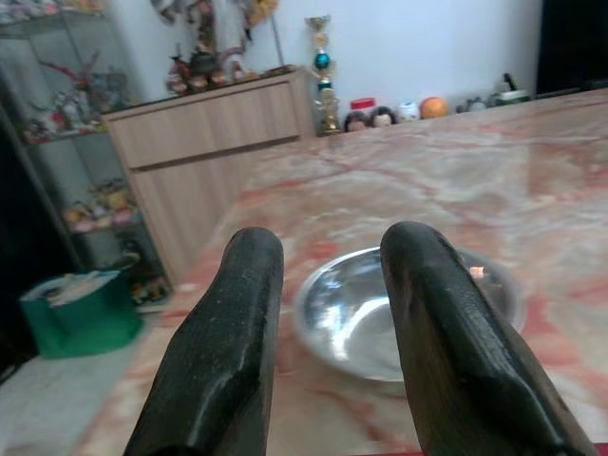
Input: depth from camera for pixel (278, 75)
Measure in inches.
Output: 40.8 in from the camera.
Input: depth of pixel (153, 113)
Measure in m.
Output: About 1.098 m from the camera.
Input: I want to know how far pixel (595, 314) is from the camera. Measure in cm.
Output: Approximately 26.7 cm.
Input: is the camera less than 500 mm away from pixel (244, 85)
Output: no
